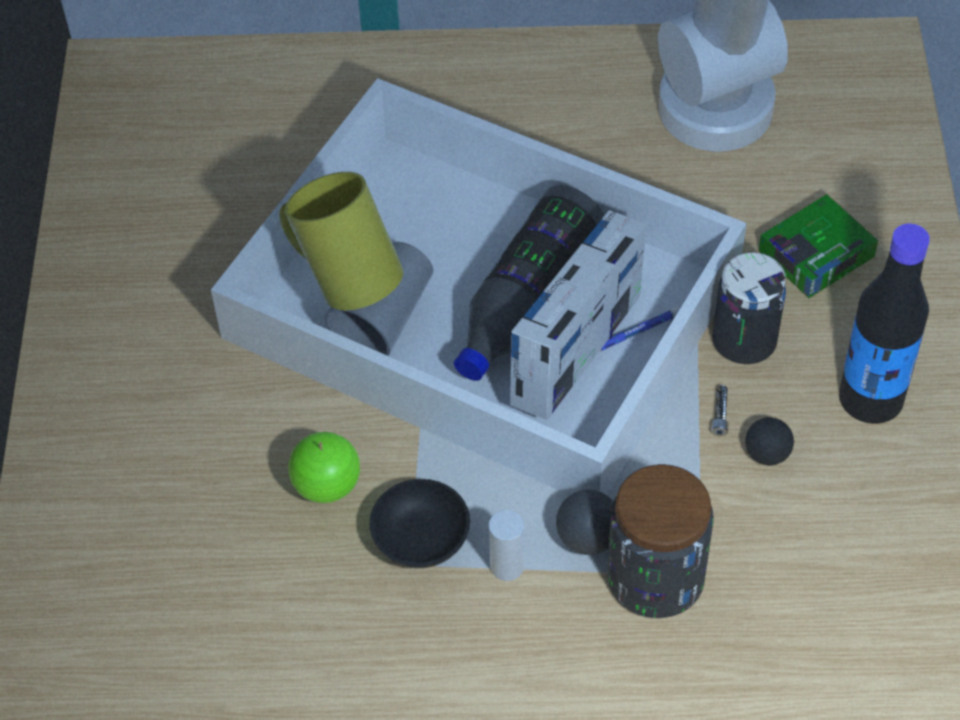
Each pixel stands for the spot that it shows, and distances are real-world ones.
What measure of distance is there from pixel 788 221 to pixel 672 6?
64.07 inches

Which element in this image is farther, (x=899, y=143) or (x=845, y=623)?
(x=899, y=143)

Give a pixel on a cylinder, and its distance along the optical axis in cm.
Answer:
[506, 545], 162.8 cm

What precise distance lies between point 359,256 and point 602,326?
9.20 inches

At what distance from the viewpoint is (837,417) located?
69.63 inches

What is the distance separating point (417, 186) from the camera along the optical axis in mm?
1937

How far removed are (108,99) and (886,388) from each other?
0.859 meters

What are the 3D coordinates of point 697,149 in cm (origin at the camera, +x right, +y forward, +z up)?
(22.0, 196.2, 21.3)

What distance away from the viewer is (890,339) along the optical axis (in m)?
1.659

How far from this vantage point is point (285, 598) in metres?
1.673

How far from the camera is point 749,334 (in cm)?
176.0

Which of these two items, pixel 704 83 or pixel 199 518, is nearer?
pixel 199 518

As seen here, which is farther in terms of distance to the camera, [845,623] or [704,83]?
[704,83]

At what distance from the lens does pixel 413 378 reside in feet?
5.619

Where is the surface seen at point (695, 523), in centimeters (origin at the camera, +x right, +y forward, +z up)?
(17.4, 156.2, -13.2)

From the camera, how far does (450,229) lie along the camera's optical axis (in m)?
1.904

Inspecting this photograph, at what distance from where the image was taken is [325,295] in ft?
5.788

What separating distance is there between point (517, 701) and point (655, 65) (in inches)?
29.21
